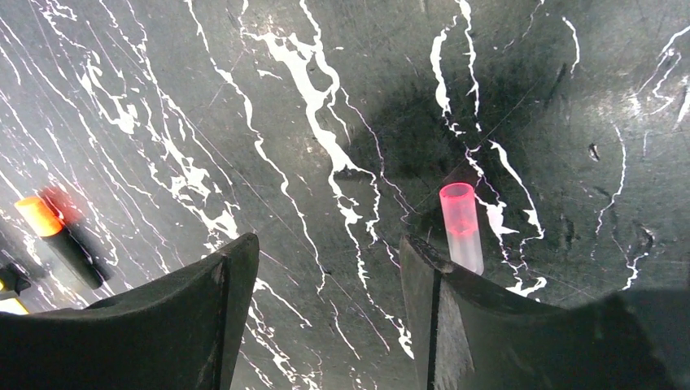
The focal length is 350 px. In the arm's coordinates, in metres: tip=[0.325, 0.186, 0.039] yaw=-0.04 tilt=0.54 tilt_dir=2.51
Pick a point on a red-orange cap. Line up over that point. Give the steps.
Red-orange cap: pixel (34, 210)
Where the gripper would land: (351, 211)
Offset right in the picture ≈ -0.297 m
Offset up in the picture ≈ -0.080 m
Picture right, in the arm's axes = (cos(yaw), sin(yaw)) = (cos(-0.04), sin(-0.04)) = (0.999, -0.040)
Picture up, in the arm's axes = (-sin(yaw), cos(yaw)) = (0.040, 0.999)
Move = offset right · picture right + offset up · picture up = -0.297 · (0.999, -0.040) + (-0.080) · (0.040, 0.999) = (-0.300, -0.068) m
Target = tip + move = (0.325, 0.186) + (-0.300, -0.068) = (0.025, 0.118) m
Distance to move = √((-0.300)² + (-0.068)²) = 0.308 m
Lined up before the move (within 0.02 m)? 0.308 ≥ 0.02, so no
